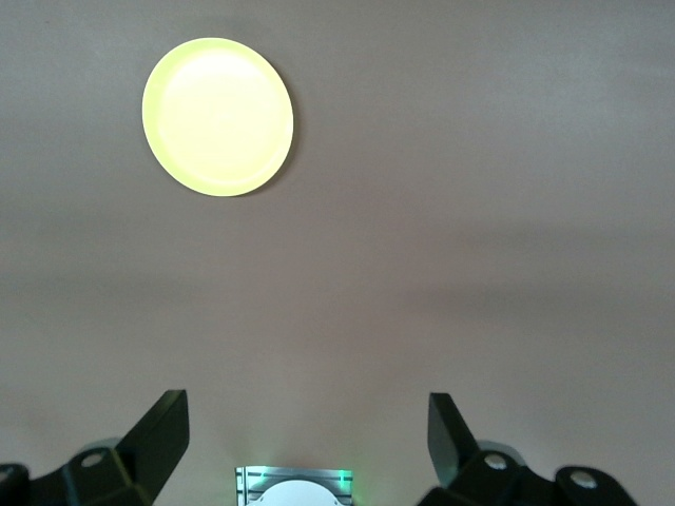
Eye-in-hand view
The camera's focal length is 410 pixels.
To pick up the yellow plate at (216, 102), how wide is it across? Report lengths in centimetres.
around 18.5 centimetres
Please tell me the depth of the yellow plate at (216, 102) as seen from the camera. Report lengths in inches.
around 19.9 inches
